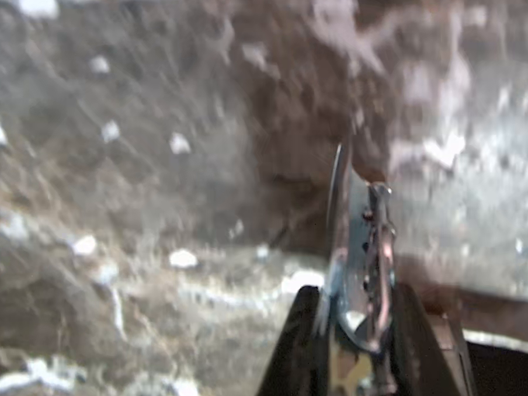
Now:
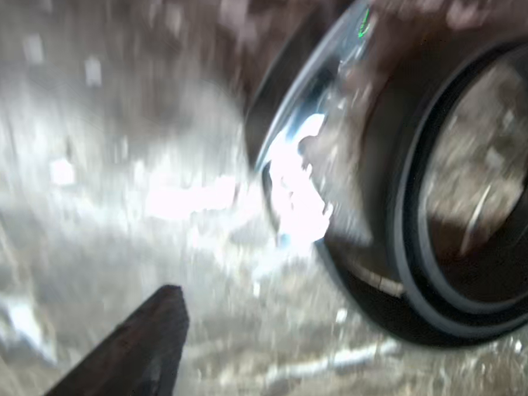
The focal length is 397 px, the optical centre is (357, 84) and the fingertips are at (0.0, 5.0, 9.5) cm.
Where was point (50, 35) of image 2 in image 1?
[120, 110]
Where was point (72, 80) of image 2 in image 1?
[160, 158]
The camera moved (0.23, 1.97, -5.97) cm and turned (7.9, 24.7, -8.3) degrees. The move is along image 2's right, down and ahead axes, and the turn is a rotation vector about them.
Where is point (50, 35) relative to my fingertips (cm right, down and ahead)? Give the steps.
Same point in image 1: (120, 110)
Lens distortion: small
With the camera's turn undone = (120, 110) rotated by (-7.9, -24.7, 8.3) degrees = (-237, 124)
Shift in x = -237 - 50 = -287 px
Pixels from centre = -237 - 357 = -594 px
Depth = (focal length × move right - pixels from centre × move ahead) / shift = (397 × 0.23 - (-594) × (-5.97)) / (-287) = (91.31 - 3546.18) / (-287) = -3454.87 / (-287) = 12.0 cm
Right of the camera = (x - centre x) × depth / focal length = (50 - 357) × 12.0 / 397 = -9.3 cm
Down from the camera = (y - centre y) × depth / focal length = (35 - 84) × 12.0 / 397 = -1.5 cm
From the fingertips = (right, down, depth) - fingertips = (-9.3, -1.5, 12.0) - (0.0, 5.0, 9.5) = (-9.3, -6.5, 2.5) cm
Between the fingers? no
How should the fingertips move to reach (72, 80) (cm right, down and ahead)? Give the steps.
Same point in image 1: (160, 158)
Lens distortion: small
With the camera's turn undone = (160, 158) rotated by (-7.9, -24.7, 8.3) degrees = (-173, 204)
Shift in x = -173 - 72 = -245 px
Pixels from centre = -173 - 357 = -530 px
Depth = (focal length × move right - pixels from centre × move ahead) / shift = (397 × 0.23 - (-530) × (-5.97)) / (-245) = (91.31 - 3164.1) / (-245) = -3072.79 / (-245) = 12.5 cm
Right of the camera = (x - centre x) × depth / focal length = (72 - 357) × 12.5 / 397 = -9.0 cm
Down from the camera = (y - centre y) × depth / focal length = (80 - 84) × 12.5 / 397 = -0.1 cm
From the fingertips = (right, down, depth) - fingertips = (-9.0, -0.1, 12.5) - (0.0, 5.0, 9.5) = (-9.0, -5.1, 3.0) cm
Between the fingers? no
